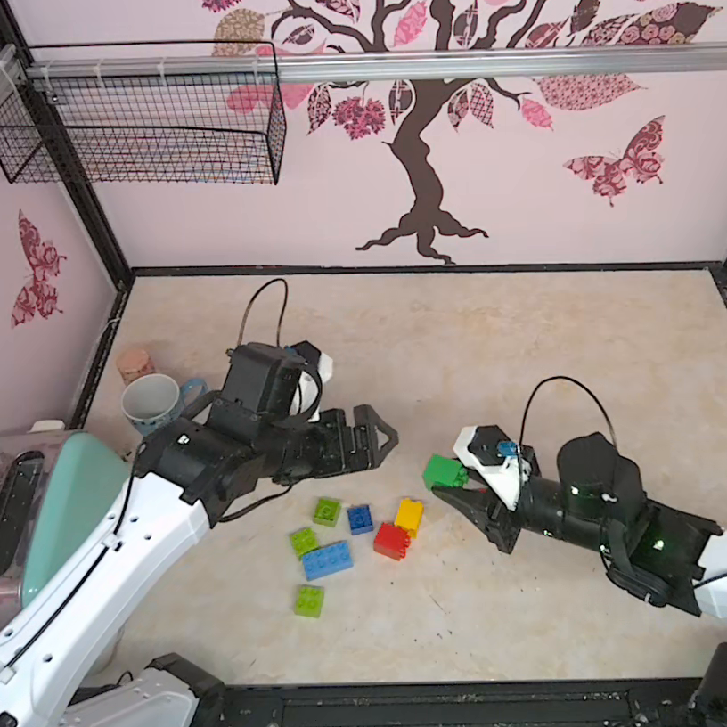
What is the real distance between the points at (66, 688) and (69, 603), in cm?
5.3
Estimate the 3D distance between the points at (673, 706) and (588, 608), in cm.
13.8
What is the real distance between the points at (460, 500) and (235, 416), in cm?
25.8
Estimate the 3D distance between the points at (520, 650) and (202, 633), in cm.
40.7
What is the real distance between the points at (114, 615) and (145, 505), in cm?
7.7
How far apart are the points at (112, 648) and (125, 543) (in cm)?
44.0
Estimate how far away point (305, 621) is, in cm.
83.5
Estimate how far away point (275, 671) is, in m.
0.80
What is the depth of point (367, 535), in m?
0.90
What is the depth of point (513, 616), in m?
0.85
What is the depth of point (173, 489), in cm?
49.7
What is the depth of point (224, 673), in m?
0.80
